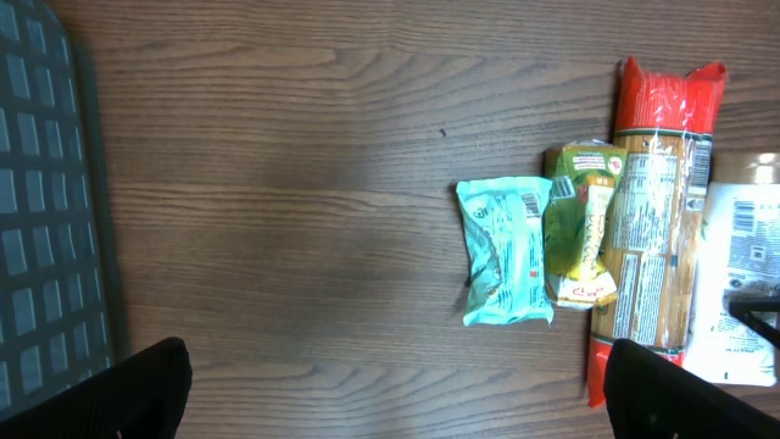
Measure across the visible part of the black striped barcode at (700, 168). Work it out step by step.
Physical size ≈ 3.6 cm
Edge pixels: (699, 186), (703, 142)
Apparent size = √((703 - 699)² + (186 - 142)²) = 44 px
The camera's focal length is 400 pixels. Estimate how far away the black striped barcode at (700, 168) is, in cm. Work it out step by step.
Depth = focal length · physical size / apparent size = 400 · 3.6 / 44 = 32.7 cm
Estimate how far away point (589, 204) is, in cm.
30.6
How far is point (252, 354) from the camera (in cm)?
36.5
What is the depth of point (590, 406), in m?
0.370
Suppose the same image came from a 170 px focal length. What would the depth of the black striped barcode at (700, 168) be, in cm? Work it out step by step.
Depth = focal length · physical size / apparent size = 170 · 3.6 / 44 = 13.9 cm
